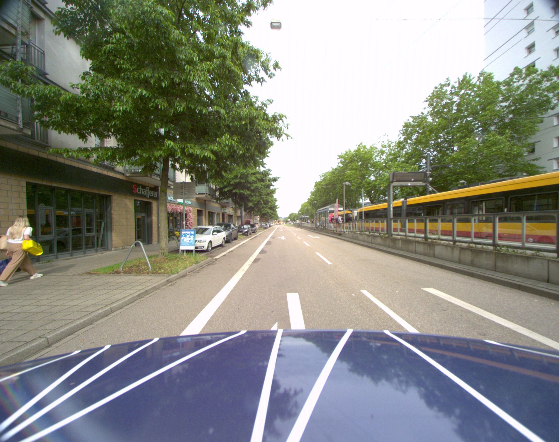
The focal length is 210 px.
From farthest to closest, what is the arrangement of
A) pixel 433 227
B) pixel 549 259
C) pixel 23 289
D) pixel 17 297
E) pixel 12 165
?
1. pixel 433 227
2. pixel 12 165
3. pixel 23 289
4. pixel 17 297
5. pixel 549 259

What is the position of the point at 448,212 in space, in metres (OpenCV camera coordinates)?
(11.36, -0.56, 13.79)

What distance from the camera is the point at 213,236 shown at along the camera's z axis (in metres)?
12.4

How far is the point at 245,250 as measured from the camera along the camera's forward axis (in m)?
13.1

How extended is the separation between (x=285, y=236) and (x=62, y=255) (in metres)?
18.2

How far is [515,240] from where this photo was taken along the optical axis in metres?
9.75

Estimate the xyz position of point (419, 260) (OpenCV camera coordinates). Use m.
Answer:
(5.04, 1.42, 7.34)

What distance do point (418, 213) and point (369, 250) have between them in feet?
41.7

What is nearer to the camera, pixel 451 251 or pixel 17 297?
pixel 17 297

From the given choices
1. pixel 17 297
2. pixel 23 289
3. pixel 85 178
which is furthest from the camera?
pixel 85 178

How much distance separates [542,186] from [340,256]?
8.97 meters

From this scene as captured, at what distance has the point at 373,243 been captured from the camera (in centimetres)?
1182

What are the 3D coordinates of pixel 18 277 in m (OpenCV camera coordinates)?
(-6.78, 1.48, 5.38)

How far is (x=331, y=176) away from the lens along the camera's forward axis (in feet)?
180

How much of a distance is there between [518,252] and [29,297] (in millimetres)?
12203

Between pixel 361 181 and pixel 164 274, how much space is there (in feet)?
152

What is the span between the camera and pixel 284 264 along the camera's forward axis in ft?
27.3

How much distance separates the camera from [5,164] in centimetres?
678

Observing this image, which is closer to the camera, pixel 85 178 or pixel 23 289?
pixel 23 289

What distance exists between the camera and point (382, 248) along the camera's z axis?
10681 millimetres

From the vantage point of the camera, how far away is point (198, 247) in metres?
11.0

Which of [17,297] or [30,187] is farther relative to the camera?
[30,187]

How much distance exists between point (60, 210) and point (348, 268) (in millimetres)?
20289
